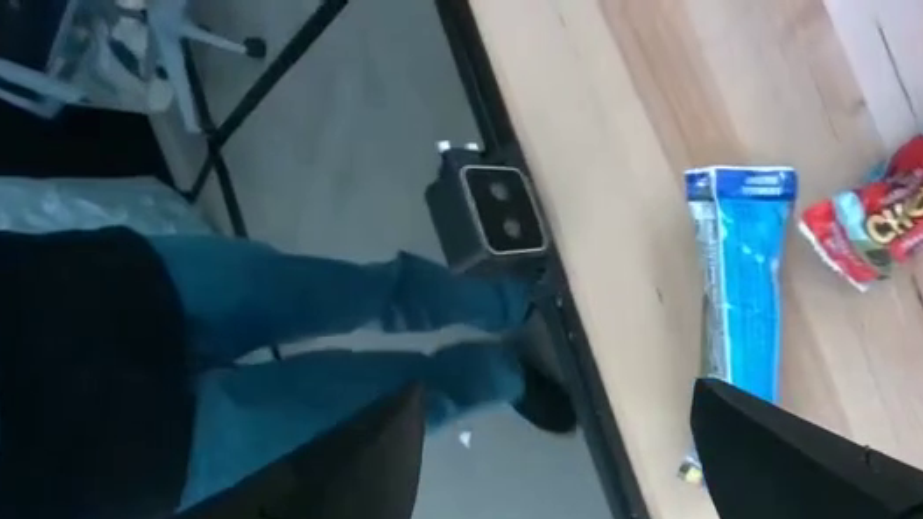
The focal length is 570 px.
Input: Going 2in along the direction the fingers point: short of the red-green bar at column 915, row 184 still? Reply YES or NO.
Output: YES.
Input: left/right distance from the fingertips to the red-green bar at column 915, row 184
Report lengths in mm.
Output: 115mm to the right, approximately.
